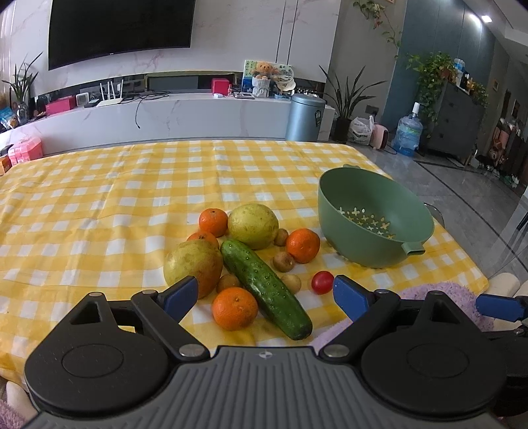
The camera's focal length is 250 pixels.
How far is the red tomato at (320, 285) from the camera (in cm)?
30.0
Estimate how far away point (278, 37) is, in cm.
157.7
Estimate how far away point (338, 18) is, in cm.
155.1
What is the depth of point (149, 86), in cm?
160.3
